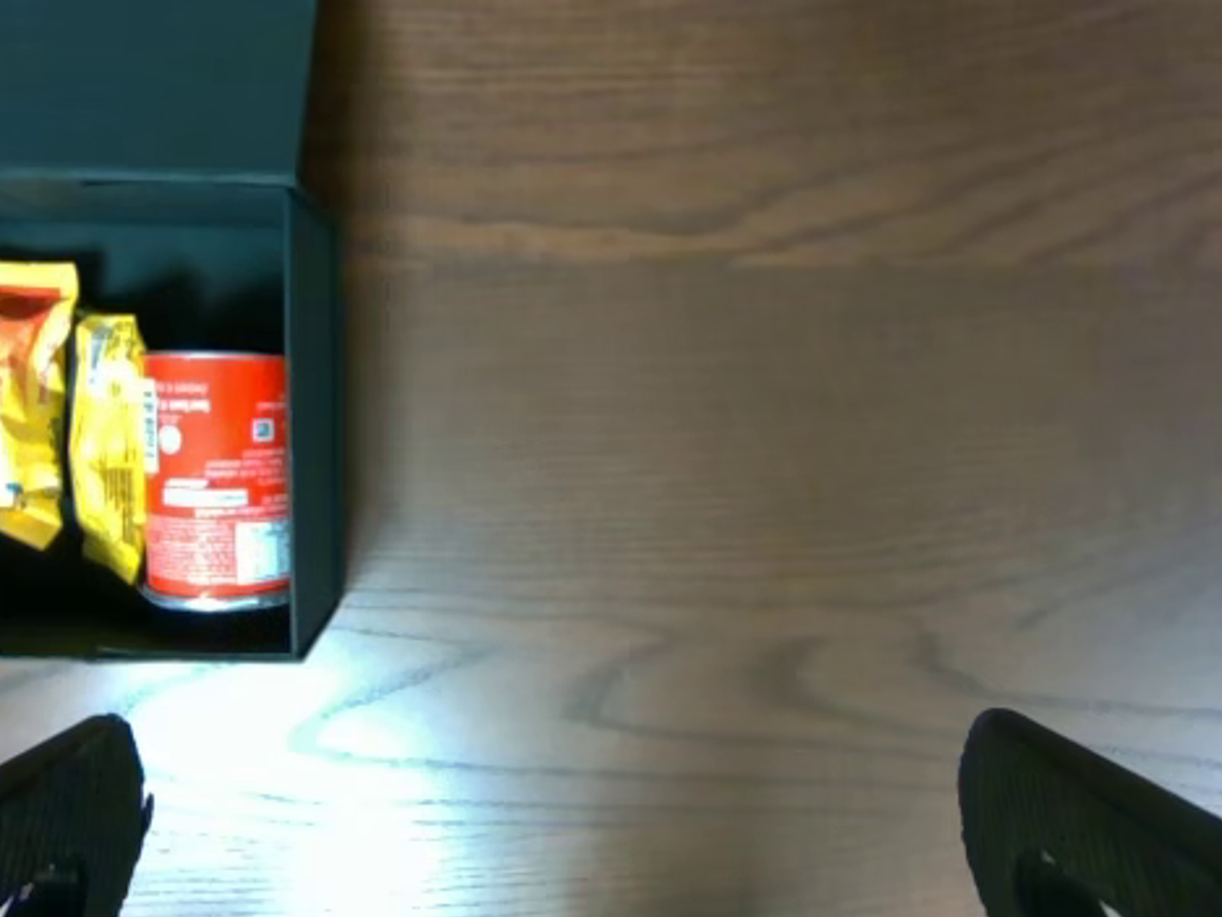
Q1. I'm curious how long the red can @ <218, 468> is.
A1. 3.9 inches.

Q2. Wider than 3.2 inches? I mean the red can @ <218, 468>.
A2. No.

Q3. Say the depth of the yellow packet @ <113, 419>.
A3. 13.8 inches.

